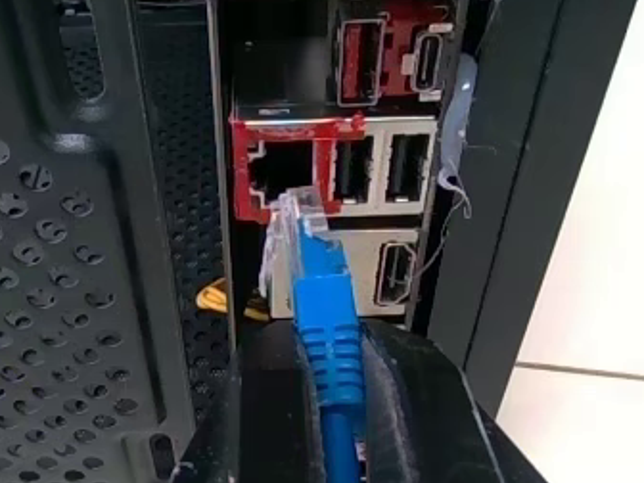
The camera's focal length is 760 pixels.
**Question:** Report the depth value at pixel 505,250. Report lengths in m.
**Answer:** Approximately 0.138 meters.

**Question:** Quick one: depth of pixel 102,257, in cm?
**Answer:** I'd say 13.2 centimeters.

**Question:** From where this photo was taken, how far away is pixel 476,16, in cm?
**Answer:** 11.2 centimeters or so.

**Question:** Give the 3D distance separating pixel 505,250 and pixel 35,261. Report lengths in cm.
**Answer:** 8.3 centimeters

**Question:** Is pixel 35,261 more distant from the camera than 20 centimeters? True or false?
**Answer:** false

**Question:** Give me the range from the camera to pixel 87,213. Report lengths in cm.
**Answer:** Somewhere near 12.4 centimeters.

